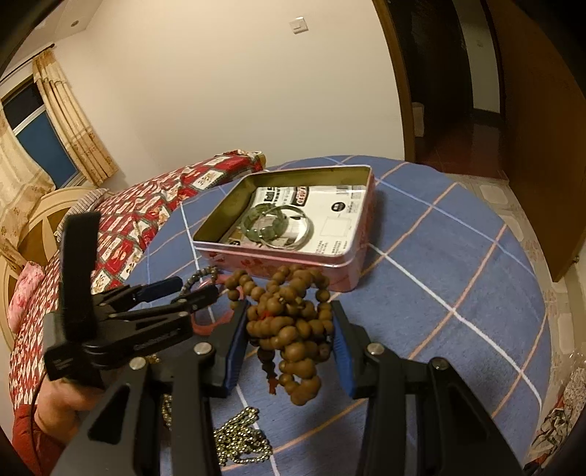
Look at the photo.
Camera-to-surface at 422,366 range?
66 mm

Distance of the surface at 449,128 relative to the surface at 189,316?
2527 mm

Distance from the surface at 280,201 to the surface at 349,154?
1203 mm

